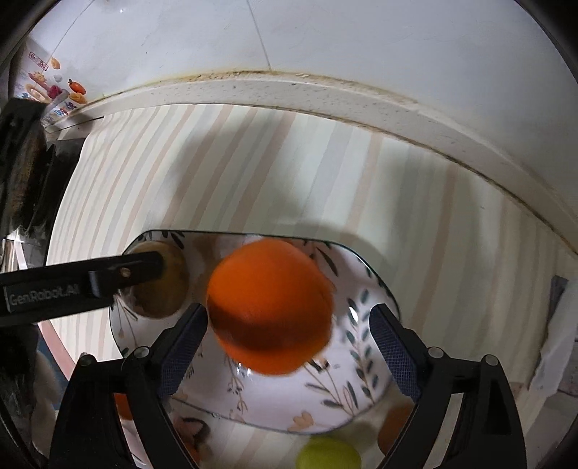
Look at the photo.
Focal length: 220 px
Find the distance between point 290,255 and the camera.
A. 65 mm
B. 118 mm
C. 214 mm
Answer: B
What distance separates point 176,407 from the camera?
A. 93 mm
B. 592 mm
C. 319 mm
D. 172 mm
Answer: D
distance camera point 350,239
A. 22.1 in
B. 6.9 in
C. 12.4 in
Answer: B
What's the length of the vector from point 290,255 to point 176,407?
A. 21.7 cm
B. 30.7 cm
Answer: A
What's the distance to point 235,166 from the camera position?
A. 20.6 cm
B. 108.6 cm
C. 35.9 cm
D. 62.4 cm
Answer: A
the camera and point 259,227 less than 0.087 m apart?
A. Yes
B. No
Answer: B
